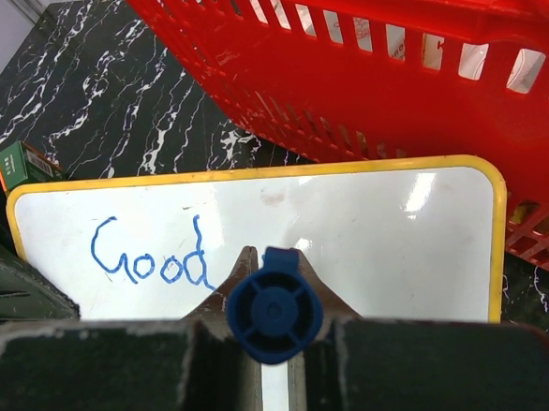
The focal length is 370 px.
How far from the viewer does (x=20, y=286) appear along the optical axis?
0.239m

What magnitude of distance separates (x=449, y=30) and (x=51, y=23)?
0.764 m

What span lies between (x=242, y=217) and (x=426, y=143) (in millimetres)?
112

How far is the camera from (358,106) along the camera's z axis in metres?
0.214

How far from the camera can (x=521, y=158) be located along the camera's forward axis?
16.7 cm

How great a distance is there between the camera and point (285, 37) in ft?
0.641

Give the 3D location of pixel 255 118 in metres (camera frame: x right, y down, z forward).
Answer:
(-0.018, -0.082, 0.349)

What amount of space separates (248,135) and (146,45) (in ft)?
0.869

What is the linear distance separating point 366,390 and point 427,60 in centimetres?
15.5

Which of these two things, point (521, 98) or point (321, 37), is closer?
point (521, 98)

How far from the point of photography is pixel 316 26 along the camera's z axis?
0.561 ft

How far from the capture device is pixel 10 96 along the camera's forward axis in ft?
1.968

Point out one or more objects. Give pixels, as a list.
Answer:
- blue marker (274, 311)

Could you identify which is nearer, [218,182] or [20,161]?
[218,182]

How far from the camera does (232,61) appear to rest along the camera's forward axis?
26.1 cm

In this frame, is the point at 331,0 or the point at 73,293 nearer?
the point at 331,0

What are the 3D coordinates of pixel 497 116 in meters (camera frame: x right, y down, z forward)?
(0.094, -0.037, 0.152)

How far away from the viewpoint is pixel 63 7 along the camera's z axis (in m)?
0.680
